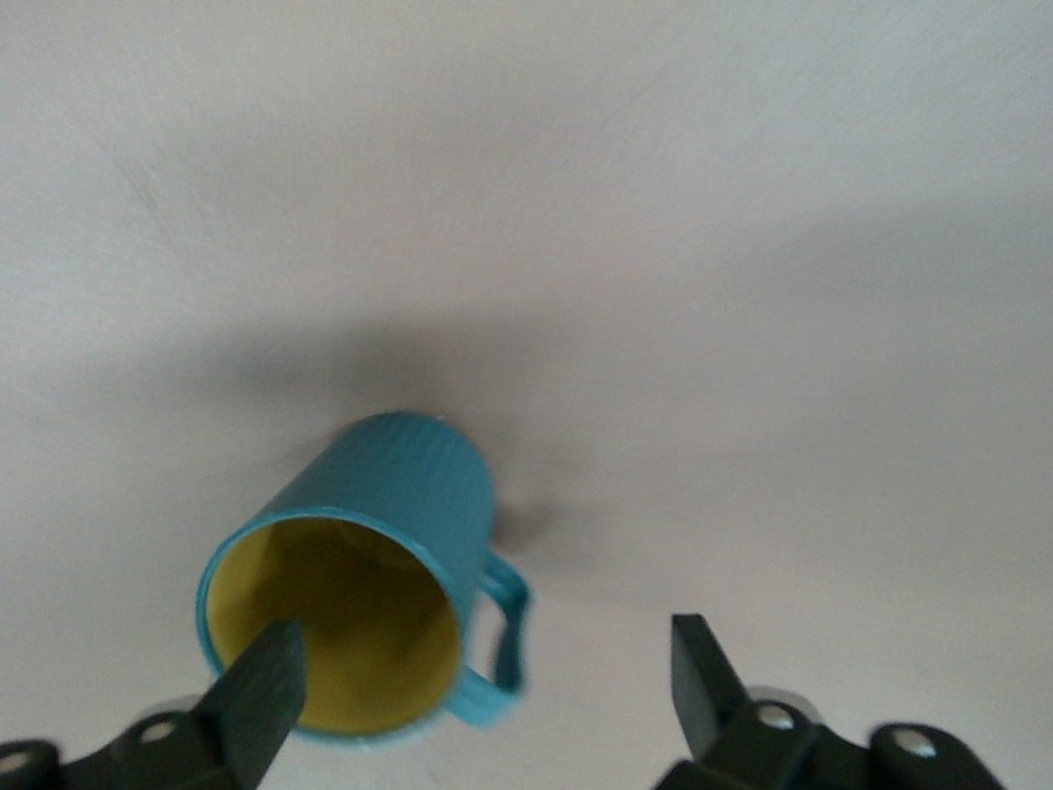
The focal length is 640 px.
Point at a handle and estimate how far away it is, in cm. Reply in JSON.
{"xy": [481, 700], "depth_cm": 21.5}
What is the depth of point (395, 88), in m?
0.221
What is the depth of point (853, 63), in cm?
21.2
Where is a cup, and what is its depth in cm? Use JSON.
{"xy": [371, 552], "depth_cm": 26.5}
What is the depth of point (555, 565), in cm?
27.1
